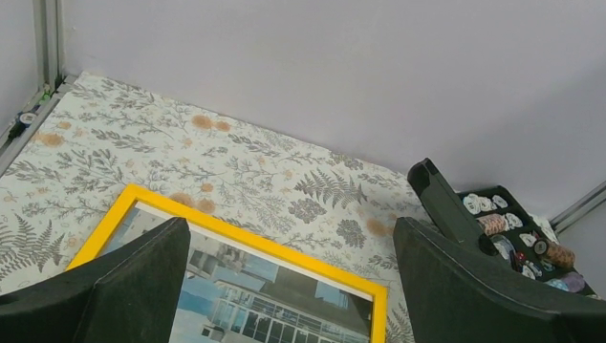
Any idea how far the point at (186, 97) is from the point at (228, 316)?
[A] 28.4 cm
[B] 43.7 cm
B
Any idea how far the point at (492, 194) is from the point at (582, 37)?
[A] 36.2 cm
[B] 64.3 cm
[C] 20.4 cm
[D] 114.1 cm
A
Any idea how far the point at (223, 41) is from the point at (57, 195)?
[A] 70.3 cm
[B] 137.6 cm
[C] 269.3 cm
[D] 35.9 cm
D
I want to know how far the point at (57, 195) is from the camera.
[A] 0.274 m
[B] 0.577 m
B
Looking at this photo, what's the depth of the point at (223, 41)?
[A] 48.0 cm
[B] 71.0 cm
B
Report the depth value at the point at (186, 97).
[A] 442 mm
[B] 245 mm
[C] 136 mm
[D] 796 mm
D
